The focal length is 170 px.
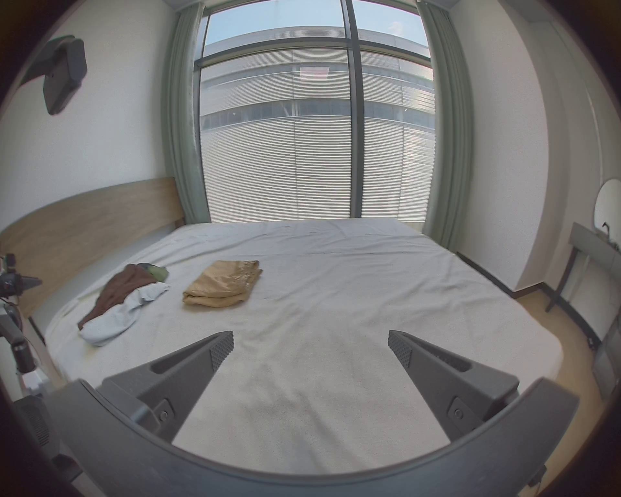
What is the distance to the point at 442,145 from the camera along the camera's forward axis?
40.86 inches

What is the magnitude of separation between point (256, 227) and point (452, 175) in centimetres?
173.5

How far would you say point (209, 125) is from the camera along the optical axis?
3.854ft

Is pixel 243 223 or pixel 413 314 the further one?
pixel 243 223

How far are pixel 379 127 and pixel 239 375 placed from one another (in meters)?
1.688

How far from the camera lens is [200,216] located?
1.360 meters

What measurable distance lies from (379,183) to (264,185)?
1010 mm

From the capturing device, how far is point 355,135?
3.867 ft

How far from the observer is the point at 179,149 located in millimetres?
1069

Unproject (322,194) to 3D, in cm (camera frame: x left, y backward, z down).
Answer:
(-11.0, -143.0, -47.1)

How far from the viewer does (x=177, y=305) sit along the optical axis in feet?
1.486

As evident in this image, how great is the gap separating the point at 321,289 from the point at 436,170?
1.464 meters

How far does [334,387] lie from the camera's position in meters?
0.256

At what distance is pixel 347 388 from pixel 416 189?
160.8 cm

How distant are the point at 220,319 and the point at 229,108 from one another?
1.674m

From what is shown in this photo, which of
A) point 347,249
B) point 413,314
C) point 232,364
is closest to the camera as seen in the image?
point 232,364

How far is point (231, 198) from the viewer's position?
1.422m

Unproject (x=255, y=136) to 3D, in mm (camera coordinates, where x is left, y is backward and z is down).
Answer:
(469, -1239, -966)

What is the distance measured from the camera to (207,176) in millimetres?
1343

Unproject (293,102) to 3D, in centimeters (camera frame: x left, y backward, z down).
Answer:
(14.1, -113.9, -124.0)

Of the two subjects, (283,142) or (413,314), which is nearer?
(413,314)

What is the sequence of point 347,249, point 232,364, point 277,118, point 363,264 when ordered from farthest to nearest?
point 277,118 > point 347,249 > point 363,264 > point 232,364
